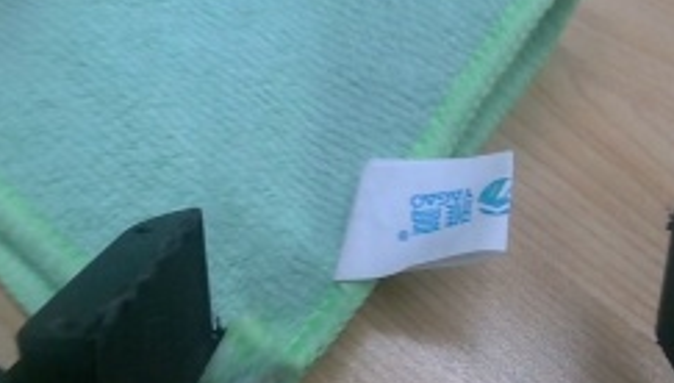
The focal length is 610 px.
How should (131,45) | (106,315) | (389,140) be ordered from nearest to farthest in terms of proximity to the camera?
(106,315), (389,140), (131,45)

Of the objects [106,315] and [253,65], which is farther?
[253,65]

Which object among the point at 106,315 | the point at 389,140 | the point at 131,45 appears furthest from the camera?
the point at 131,45

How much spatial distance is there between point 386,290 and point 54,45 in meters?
0.092

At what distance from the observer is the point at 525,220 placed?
12.5cm

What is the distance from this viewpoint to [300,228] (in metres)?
0.112

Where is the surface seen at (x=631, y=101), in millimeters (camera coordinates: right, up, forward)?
(70, 21, 138)

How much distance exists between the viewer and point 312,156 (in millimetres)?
118

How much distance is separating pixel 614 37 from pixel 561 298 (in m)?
0.073

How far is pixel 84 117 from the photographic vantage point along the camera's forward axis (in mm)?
130

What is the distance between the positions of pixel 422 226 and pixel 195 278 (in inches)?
1.53

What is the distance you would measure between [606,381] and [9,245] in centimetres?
11.9

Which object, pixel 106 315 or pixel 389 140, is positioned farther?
pixel 389 140

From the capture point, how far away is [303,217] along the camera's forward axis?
4.44 inches

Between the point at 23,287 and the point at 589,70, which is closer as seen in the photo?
the point at 23,287

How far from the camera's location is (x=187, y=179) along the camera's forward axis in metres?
0.120

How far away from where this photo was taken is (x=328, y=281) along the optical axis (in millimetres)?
107

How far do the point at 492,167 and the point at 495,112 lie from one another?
3.5 centimetres

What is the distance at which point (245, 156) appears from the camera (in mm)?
121

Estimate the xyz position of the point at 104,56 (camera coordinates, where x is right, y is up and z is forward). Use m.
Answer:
(-0.050, 0.029, 0.136)

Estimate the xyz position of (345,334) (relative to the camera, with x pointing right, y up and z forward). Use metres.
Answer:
(0.002, -0.028, 0.116)

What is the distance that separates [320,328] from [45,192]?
63 mm

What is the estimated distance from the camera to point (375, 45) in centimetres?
12.4
